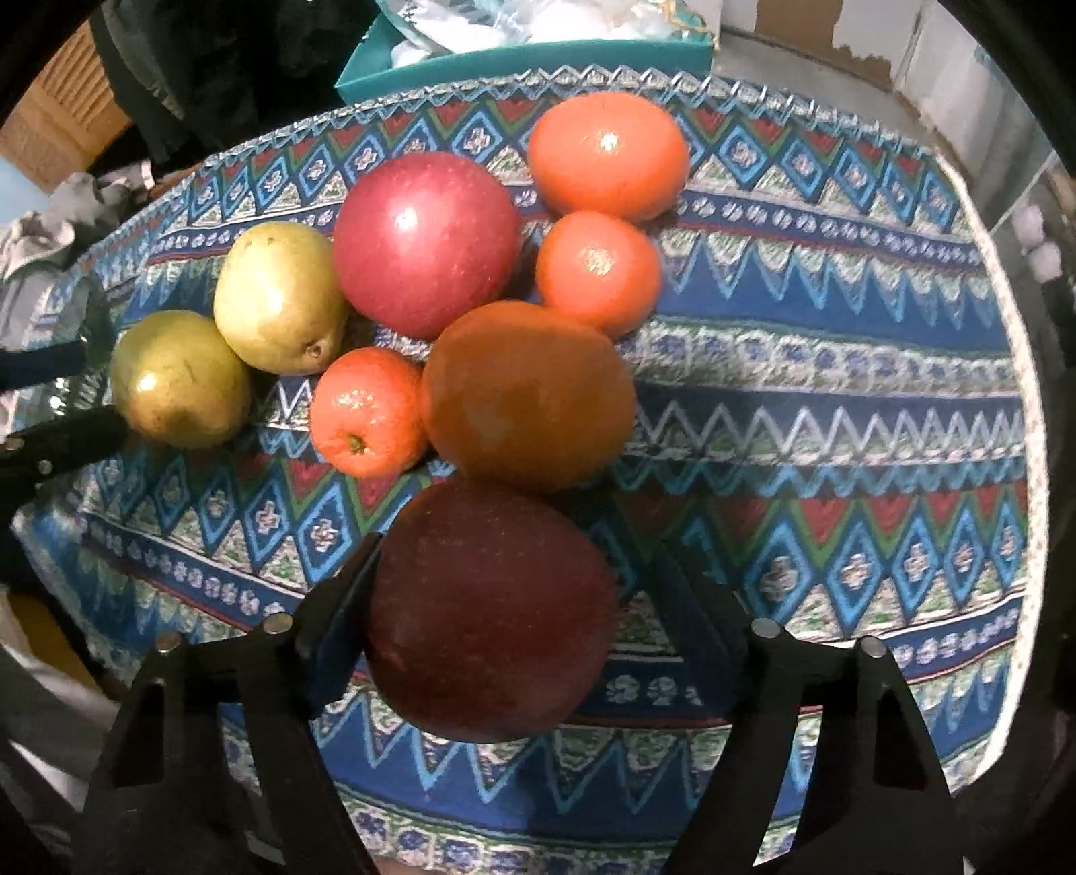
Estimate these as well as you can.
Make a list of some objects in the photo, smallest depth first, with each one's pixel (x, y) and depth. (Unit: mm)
1. dark red apple: [493, 616], 78 mm
2. orange tangerine: [522, 395], 103 mm
3. dark red apple: [422, 241], 112 mm
4. orange tangerine: [621, 155], 121 mm
5. orange tangerine: [600, 271], 124 mm
6. yellow green pear: [280, 303], 128 mm

